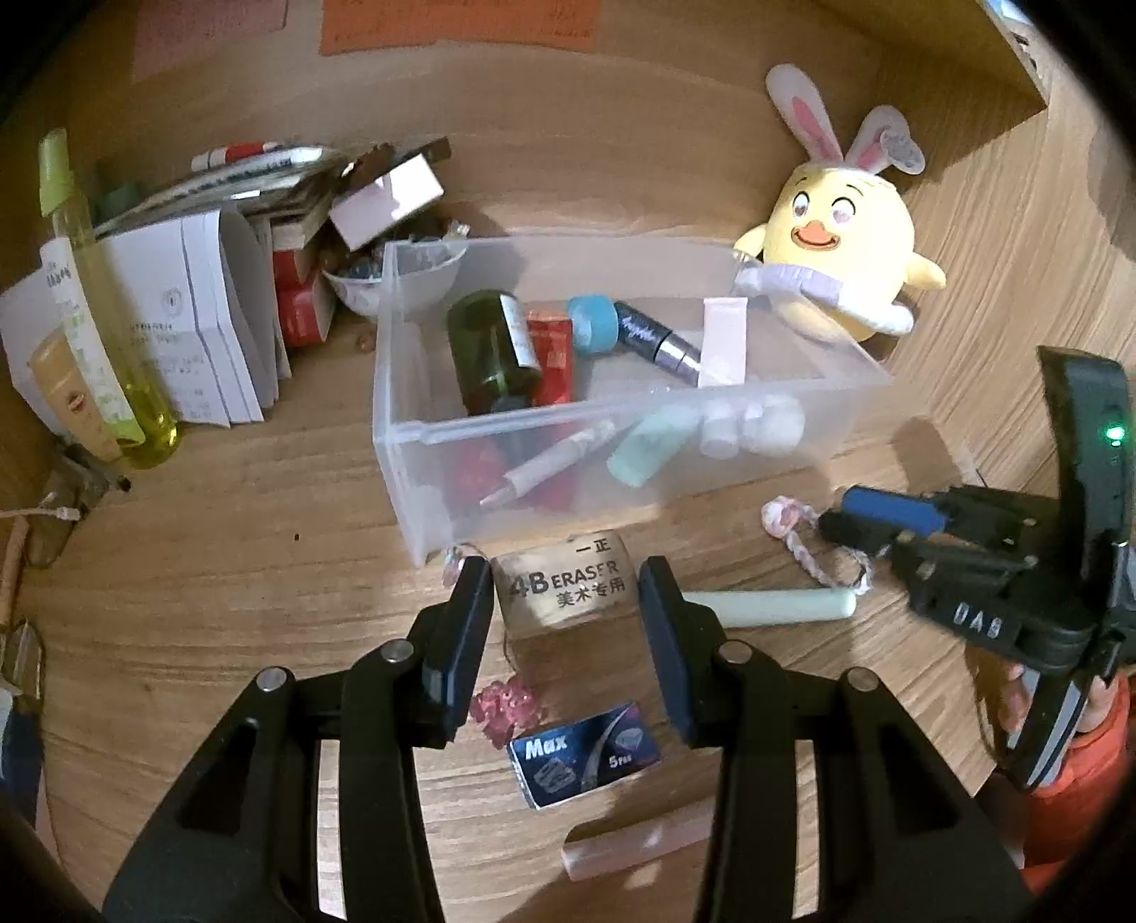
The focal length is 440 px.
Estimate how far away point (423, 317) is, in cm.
25.8
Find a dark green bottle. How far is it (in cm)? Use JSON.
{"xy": [490, 344], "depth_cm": 19.7}
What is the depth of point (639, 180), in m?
0.331
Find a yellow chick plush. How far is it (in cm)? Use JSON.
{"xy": [842, 222], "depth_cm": 27.2}
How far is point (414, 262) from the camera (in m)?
0.228
